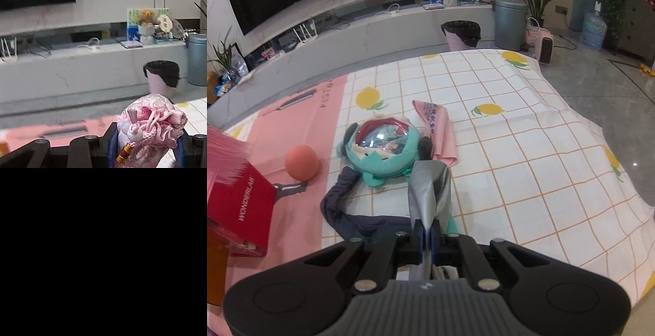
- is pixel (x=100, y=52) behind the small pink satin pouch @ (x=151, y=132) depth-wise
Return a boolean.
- True
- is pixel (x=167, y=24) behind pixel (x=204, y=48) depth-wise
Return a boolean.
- True
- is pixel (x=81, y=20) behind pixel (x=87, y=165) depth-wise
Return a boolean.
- True
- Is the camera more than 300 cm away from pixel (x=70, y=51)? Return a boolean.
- False
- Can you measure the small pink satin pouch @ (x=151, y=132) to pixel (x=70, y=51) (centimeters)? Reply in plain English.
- A string stretched from the small pink satin pouch @ (x=151, y=132) to pixel (x=70, y=51) would measure 173 cm.
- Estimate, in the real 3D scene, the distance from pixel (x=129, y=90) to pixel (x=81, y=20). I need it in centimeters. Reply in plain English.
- The real-world distance between pixel (x=129, y=90) and pixel (x=81, y=20) is approximately 69 cm.
